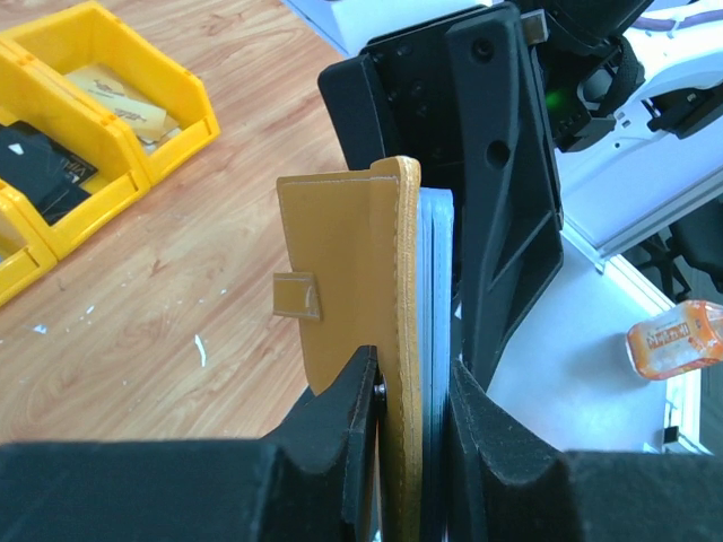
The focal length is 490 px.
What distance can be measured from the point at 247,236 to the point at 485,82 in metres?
0.466

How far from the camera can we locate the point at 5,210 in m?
0.421

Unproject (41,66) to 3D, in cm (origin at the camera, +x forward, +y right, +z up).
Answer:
(48.6, -29.9, 19.2)

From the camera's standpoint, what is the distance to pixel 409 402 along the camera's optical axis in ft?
0.335

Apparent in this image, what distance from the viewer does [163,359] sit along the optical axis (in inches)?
19.17

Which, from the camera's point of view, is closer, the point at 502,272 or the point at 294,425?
the point at 294,425

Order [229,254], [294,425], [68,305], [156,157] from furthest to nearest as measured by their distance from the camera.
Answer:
[229,254] > [156,157] > [68,305] > [294,425]

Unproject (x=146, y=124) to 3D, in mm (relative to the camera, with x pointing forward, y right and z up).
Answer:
(547, -229, 157)

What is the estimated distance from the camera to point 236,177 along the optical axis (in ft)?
2.002

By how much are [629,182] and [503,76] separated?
77.8cm

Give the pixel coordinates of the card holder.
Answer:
(346,260)

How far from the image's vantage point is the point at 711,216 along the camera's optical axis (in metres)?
2.065

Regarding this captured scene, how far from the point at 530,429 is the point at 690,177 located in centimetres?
84.9

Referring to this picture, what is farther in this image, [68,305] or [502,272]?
[68,305]

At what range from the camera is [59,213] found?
48.7 cm

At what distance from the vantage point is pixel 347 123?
0.182 metres

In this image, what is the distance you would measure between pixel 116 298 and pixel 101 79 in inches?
10.01

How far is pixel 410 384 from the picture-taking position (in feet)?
0.337
